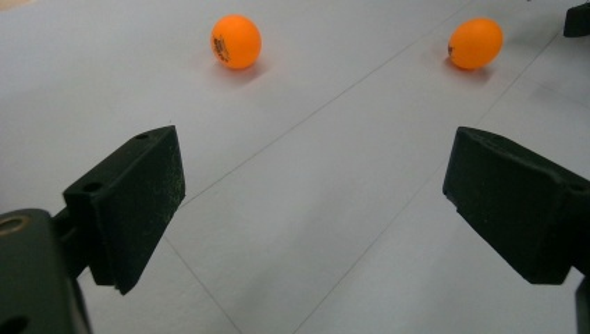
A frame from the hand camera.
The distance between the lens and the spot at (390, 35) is 0.295 meters.
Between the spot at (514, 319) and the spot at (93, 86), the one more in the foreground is the spot at (514, 319).
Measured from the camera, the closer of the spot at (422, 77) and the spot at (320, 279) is the spot at (320, 279).
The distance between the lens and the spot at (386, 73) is 0.258 meters.
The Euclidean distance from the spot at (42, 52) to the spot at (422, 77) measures 0.325 meters.
